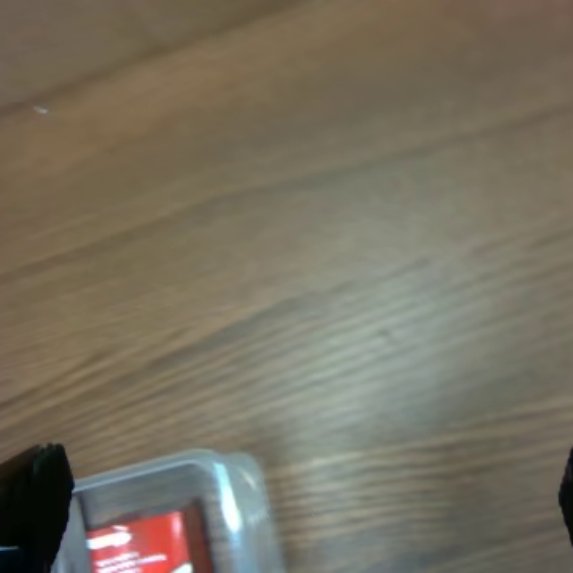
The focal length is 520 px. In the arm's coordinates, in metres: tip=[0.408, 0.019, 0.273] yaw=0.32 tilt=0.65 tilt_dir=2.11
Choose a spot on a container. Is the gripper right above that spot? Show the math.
Container: at (202, 483)
Where the gripper would land: (375, 414)
Gap right in the image ≈ -0.128 m
Gap up in the image ≈ -0.051 m
Image right, in the arm's axes = (cos(yaw), sin(yaw)) = (cos(0.32), sin(0.32)) = (0.949, 0.315)
Image up, in the arm's axes = (-sin(yaw), cos(yaw)) = (-0.315, 0.949)
Move = gap right × image right + gap up × image up = -0.128 × (0.949, 0.315) + (-0.051) × (-0.315, 0.949) = (-0.105, -0.089) m
Goal = tip + move = (0.408, 0.019) + (-0.105, -0.089) = (0.303, -0.070) m
Distance to move = √((-0.105)² + (-0.089)²) = 0.138 m
Lined up (within 0.02 m)? 0.138 ≥ 0.02, so no
